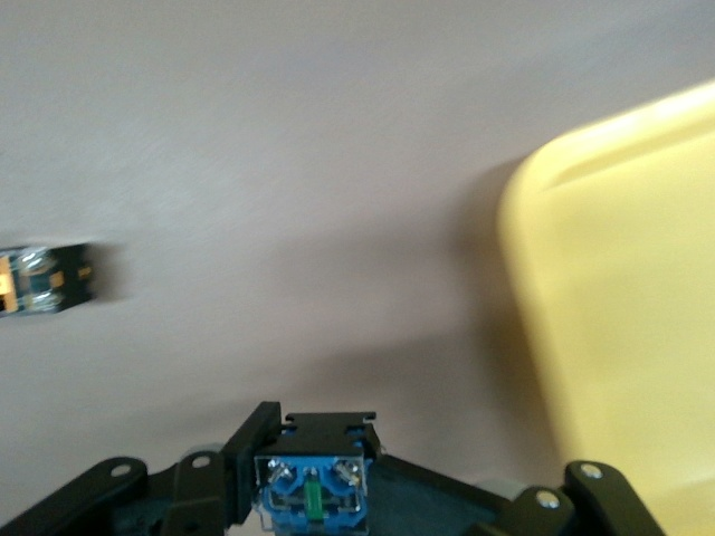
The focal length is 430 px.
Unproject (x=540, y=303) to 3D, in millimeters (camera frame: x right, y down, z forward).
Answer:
(84, 16, 202)

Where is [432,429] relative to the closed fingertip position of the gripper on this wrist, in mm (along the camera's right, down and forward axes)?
(52, 30, 78)

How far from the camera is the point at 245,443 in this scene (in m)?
0.126

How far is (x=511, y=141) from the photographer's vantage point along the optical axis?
22.1 cm

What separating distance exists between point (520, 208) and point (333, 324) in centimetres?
11.0

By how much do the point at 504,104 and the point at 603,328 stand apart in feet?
0.435

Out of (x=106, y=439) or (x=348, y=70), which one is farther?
(x=106, y=439)

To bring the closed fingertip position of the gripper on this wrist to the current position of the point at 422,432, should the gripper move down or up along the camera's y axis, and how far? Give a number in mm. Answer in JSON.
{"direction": "down", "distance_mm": 32}

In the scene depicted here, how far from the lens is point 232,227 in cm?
22.2

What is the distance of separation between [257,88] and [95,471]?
176mm

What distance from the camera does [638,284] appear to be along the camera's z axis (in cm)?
23.3

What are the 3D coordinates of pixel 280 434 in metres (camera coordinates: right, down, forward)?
(-0.025, 0.051, 0.134)

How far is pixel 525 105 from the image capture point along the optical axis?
21.9 centimetres

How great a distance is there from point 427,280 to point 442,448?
97 mm

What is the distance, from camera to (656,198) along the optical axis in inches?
8.93

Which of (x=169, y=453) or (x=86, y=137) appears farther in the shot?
(x=169, y=453)

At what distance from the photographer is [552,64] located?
21.7 centimetres

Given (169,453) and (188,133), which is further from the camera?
(169,453)

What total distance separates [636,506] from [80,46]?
0.274 meters

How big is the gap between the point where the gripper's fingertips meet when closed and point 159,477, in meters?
0.067

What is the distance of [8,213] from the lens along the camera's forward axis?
0.216 meters

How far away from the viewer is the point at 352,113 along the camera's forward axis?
216 millimetres

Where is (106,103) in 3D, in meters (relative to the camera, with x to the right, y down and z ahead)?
(-0.125, -0.082, 0.211)

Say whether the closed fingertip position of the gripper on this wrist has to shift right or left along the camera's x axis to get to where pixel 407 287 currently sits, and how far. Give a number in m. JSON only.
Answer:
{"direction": "right", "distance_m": 0.036}

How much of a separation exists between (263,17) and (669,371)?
28.8 cm
